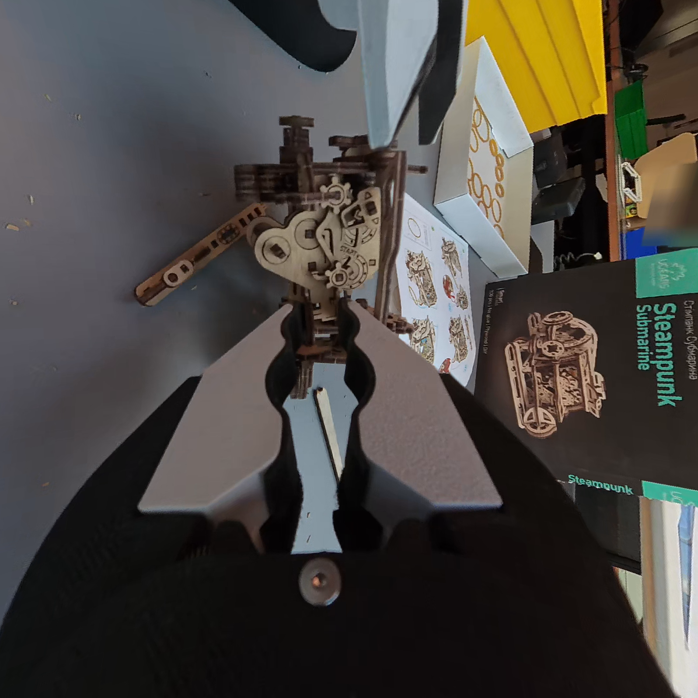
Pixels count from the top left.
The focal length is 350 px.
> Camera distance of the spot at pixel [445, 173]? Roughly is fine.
Roughly 33 centimetres from the viewpoint.
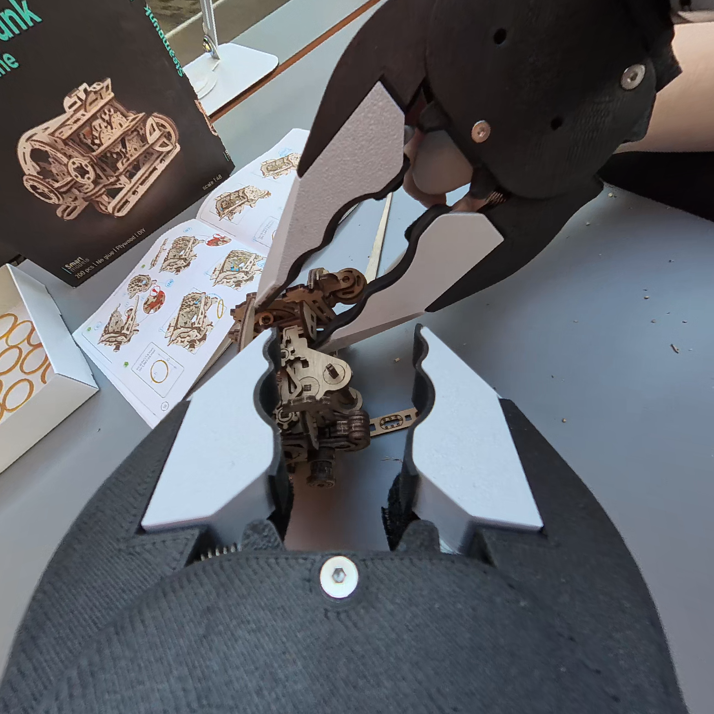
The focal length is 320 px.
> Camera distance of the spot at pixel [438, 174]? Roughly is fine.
Roughly 14 centimetres from the viewpoint.
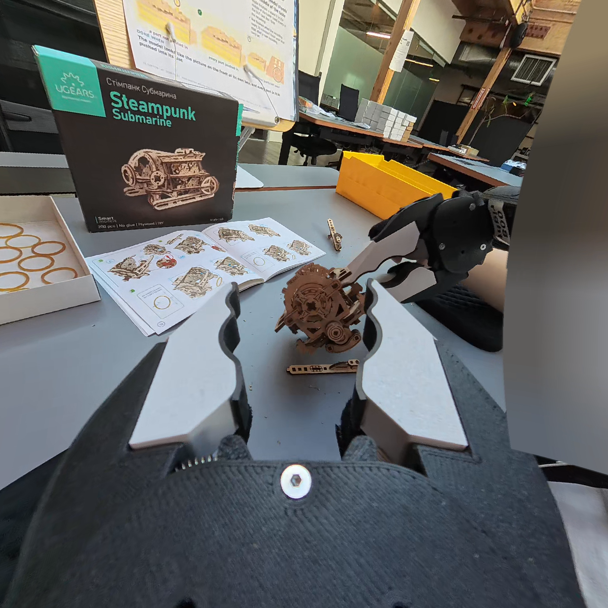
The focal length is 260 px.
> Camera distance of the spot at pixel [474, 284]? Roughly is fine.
Roughly 39 centimetres from the viewpoint.
